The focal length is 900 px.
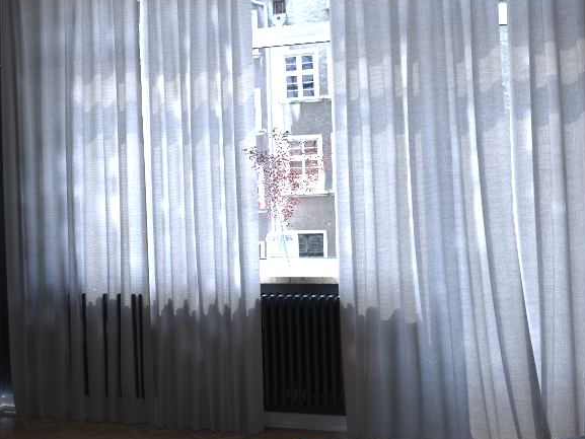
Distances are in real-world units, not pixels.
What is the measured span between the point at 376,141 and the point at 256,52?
3.47 ft

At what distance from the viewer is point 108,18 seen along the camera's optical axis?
5102 millimetres

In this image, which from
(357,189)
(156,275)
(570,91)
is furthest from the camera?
(156,275)

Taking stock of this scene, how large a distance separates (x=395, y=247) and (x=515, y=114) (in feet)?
2.91

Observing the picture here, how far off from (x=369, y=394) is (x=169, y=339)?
3.77 ft

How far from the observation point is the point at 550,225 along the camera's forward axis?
175 inches

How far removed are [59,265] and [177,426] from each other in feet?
3.81

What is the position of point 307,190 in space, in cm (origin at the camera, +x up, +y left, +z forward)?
(17, -9, 520)

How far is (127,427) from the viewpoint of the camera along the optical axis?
5.10m

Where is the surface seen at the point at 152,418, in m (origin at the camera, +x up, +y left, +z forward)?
(-1.12, 0.79, 5.10)

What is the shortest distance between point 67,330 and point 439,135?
2436mm

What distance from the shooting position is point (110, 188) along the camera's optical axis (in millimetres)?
5128

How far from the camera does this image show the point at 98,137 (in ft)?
17.0

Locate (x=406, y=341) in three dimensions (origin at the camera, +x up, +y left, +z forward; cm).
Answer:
(-61, -57, 464)

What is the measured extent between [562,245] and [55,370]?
2.91m

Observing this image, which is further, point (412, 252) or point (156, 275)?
point (156, 275)

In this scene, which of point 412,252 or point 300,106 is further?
point 300,106

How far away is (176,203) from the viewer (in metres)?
4.98

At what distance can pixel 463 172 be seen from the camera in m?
4.50

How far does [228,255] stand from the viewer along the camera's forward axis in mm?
4879

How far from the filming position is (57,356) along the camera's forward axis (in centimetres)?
525

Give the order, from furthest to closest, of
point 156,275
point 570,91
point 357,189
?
point 156,275
point 357,189
point 570,91

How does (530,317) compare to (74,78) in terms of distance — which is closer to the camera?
(530,317)
